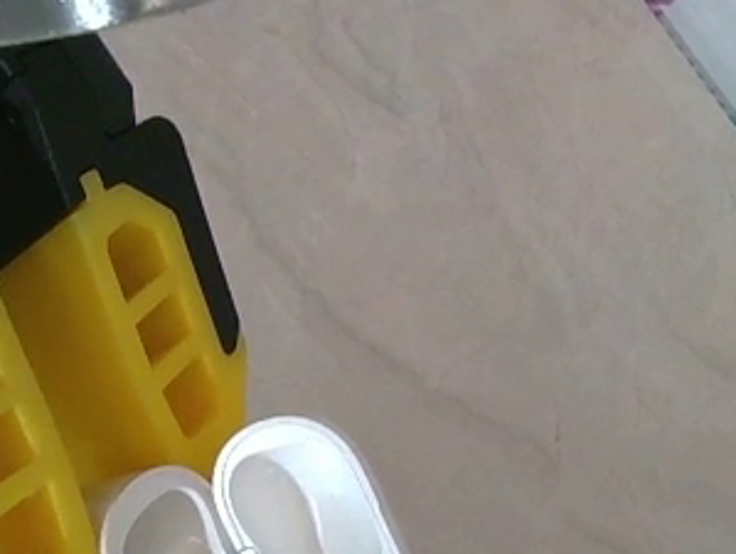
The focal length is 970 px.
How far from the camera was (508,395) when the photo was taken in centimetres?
46.9

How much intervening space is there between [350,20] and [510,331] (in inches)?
7.94

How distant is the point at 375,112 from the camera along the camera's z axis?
1.727 feet

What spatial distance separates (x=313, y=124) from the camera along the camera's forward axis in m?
0.505

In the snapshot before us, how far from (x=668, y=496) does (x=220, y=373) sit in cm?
37.9

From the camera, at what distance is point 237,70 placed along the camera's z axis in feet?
1.651

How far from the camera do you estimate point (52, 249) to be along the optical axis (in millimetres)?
129

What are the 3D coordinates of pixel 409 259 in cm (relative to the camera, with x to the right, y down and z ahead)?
(2.0, -0.9, 48.6)

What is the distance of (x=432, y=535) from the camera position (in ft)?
1.377

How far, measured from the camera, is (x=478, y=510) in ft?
1.423

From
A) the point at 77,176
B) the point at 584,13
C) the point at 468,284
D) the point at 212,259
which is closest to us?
the point at 77,176

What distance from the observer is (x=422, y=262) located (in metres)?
0.489

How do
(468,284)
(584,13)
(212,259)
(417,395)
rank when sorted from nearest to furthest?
(212,259), (417,395), (468,284), (584,13)

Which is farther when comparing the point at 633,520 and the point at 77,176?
the point at 633,520

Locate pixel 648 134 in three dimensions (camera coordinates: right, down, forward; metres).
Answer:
(0.171, -0.088, 0.602)

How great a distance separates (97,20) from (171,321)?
0.086 metres

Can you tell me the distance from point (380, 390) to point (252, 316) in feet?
0.221

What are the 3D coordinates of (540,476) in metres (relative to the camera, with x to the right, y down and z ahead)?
(0.080, 0.093, 0.455)

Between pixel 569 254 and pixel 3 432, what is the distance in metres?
0.443

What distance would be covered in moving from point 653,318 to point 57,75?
452 millimetres

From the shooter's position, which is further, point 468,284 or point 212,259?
point 468,284

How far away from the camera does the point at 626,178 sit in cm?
57.6

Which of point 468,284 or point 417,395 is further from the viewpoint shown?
point 468,284
